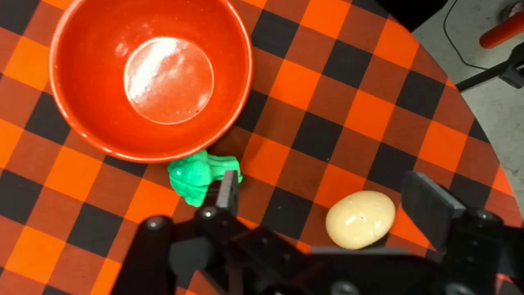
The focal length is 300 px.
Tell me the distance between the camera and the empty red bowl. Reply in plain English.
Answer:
Around 27.1 cm.
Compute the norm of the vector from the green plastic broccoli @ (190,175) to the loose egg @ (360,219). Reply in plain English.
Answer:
It's about 14.4 cm.
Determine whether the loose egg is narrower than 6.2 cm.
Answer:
yes
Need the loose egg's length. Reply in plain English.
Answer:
My estimate is 6.3 cm.
